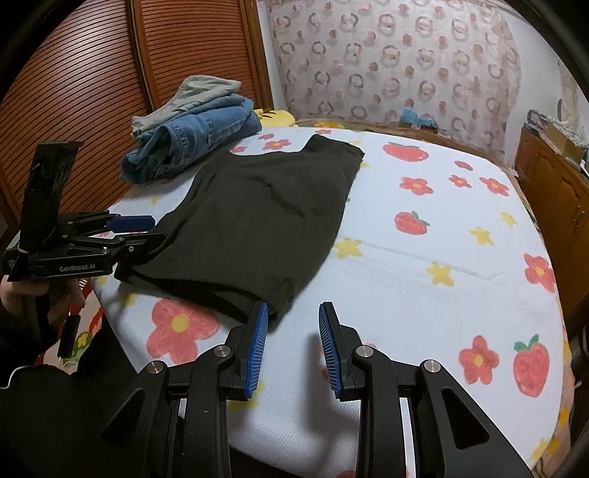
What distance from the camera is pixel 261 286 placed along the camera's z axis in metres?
0.156

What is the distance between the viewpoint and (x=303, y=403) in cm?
11.3

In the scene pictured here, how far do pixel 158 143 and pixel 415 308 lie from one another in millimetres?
386

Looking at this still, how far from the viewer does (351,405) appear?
0.357 feet

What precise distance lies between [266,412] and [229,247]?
0.128 m

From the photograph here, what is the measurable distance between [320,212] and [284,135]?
284 mm

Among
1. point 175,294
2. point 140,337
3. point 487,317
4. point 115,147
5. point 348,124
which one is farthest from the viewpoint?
point 348,124

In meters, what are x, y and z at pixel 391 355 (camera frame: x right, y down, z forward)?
(0.058, 0.062, 0.120)

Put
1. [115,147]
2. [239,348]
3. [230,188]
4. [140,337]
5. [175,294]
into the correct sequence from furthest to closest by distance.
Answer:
1. [115,147]
2. [230,188]
3. [175,294]
4. [140,337]
5. [239,348]

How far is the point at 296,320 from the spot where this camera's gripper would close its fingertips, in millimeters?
23

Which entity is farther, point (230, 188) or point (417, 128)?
point (417, 128)

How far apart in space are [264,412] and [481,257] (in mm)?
213

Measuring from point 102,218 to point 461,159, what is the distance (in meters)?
0.521

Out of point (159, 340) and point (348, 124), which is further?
point (348, 124)

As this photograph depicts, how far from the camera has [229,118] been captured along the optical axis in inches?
14.50

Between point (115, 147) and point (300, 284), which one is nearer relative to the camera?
point (300, 284)

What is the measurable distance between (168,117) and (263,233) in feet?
0.967

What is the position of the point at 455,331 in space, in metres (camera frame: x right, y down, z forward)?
(0.108, 0.054, 0.121)

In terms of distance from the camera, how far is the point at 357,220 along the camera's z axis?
0.211 metres

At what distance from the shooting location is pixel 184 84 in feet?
1.153

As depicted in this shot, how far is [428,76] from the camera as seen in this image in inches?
44.55

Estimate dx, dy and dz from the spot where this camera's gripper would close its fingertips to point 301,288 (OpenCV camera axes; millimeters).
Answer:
(4, -10, 35)

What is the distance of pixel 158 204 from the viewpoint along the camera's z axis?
0.976ft

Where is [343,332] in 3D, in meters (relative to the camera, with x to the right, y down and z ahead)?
(0.020, 0.033, 0.090)

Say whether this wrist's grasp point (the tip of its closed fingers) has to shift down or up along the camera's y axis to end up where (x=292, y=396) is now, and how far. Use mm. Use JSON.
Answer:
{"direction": "down", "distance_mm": 49}

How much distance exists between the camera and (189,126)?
0.294 meters

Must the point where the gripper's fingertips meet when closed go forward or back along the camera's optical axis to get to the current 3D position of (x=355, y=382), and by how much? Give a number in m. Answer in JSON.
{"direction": "back", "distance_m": 0.063}
